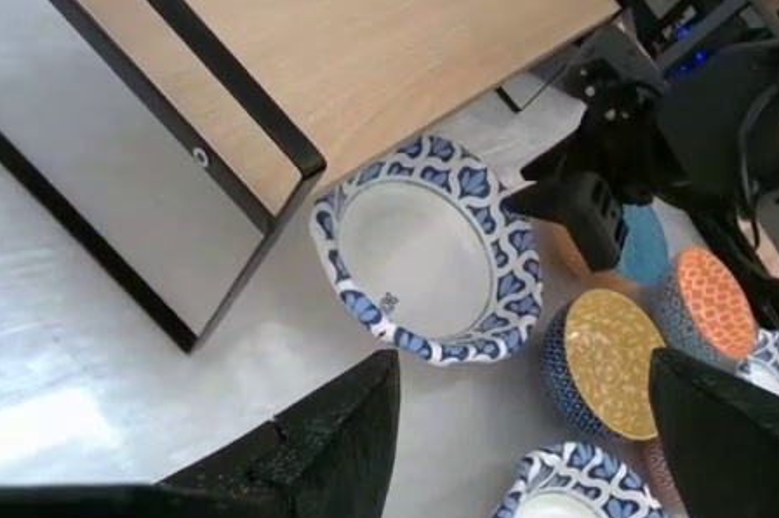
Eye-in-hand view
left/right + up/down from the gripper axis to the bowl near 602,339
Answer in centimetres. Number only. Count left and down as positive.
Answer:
(-8.8, 14.0)
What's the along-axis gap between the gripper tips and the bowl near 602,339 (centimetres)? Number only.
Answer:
29.9
